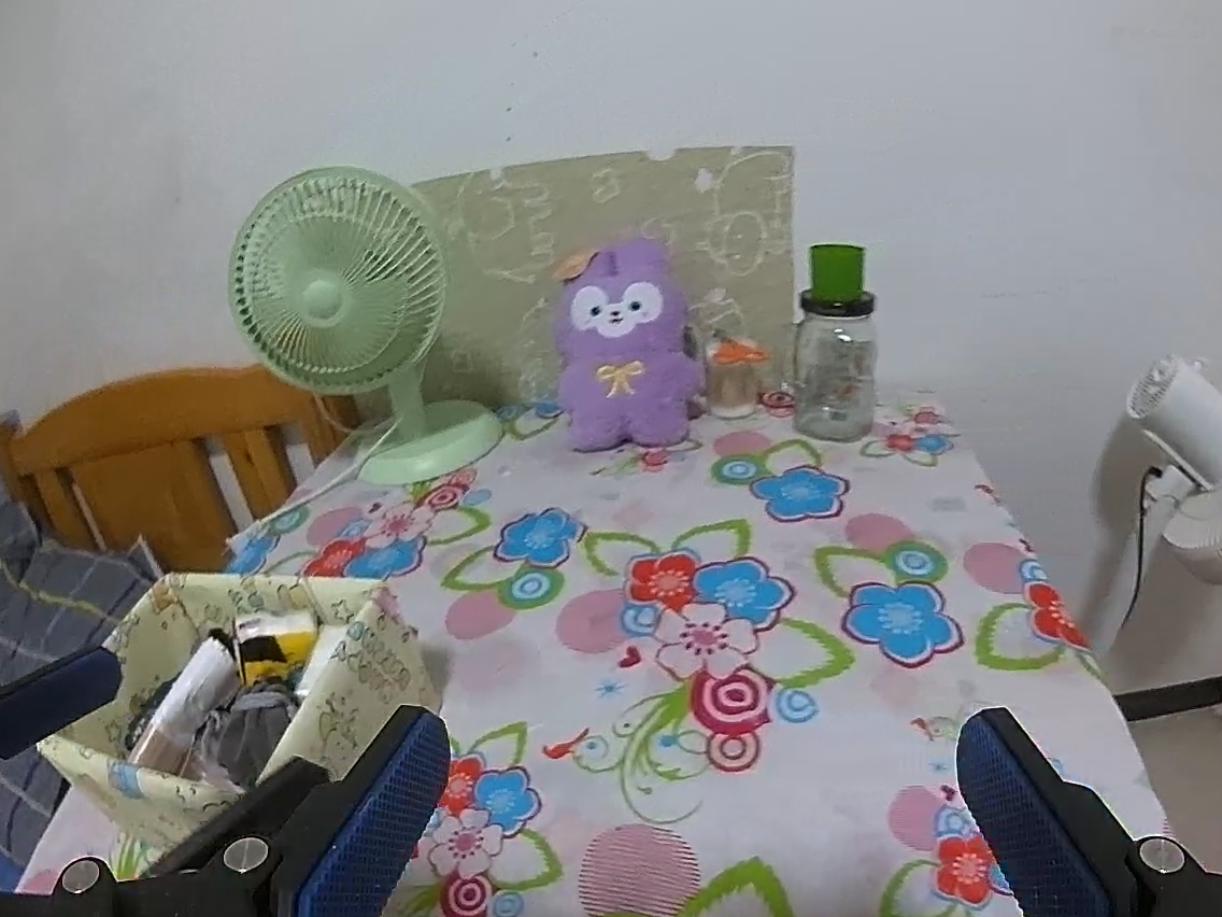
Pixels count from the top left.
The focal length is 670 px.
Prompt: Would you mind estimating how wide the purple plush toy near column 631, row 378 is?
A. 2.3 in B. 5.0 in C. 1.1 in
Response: B

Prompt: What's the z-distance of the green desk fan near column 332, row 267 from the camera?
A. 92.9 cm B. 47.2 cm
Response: B

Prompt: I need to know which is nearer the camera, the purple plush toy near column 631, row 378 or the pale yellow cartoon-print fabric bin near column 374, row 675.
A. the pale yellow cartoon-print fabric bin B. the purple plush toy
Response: A

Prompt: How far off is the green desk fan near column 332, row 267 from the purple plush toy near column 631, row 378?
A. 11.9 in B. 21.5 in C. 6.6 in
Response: A

